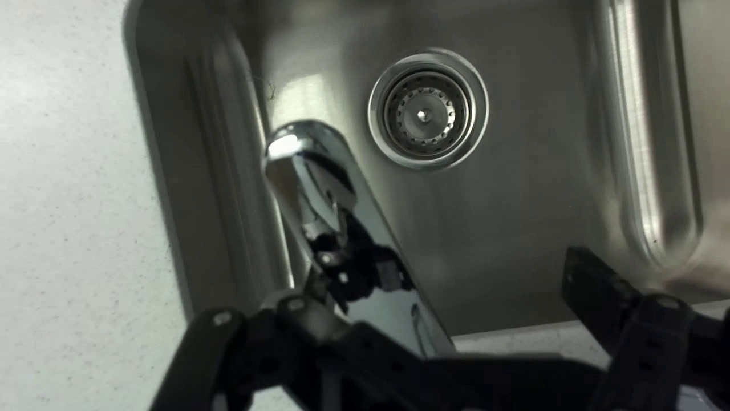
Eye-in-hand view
> If I'm looking through this camera, how far away is point 72,344? Give it in centimetres.
29.4 cm.
> how far away is point 655,366 from the camera in this shot
Give it in centimetres.
8.4 cm.
> Please determine how far apart point 398,229 and point 72,344 are. Give it in centimetres.
28.1 cm.
> How much distance separates the camera from point 414,154? Give it in centimetres.
41.8 cm.
